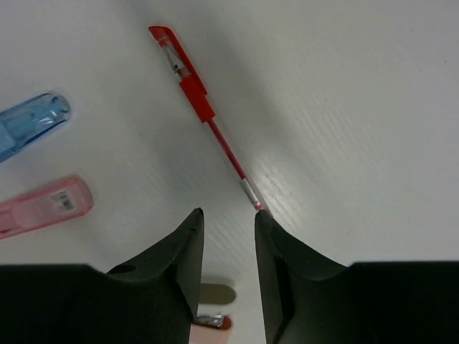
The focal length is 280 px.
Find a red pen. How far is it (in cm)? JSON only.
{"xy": [190, 82], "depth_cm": 18.0}
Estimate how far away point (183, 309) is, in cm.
8.8
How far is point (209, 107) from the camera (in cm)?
18.5
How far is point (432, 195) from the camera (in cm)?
21.5
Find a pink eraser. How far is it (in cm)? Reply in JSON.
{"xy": [64, 200], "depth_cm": 18.7}
